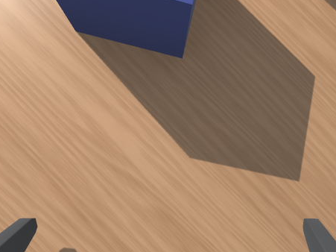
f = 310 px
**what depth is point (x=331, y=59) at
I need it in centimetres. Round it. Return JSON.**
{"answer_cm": 14}

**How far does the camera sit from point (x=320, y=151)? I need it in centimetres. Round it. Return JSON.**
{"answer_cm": 13}

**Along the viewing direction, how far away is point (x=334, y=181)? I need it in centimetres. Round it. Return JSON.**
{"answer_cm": 13}

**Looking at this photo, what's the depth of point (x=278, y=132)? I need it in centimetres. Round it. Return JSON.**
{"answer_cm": 14}

